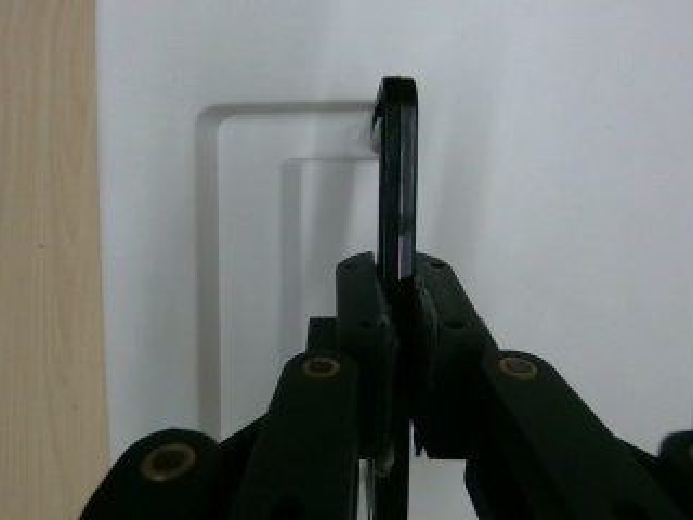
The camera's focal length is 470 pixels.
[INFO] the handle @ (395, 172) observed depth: 9.4 cm
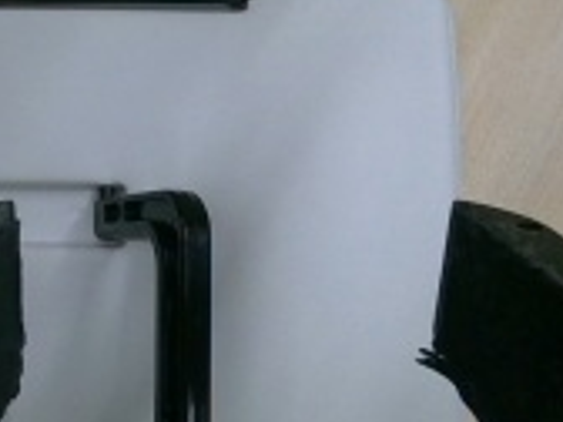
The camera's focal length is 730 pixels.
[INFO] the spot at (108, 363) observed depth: 17.5 cm
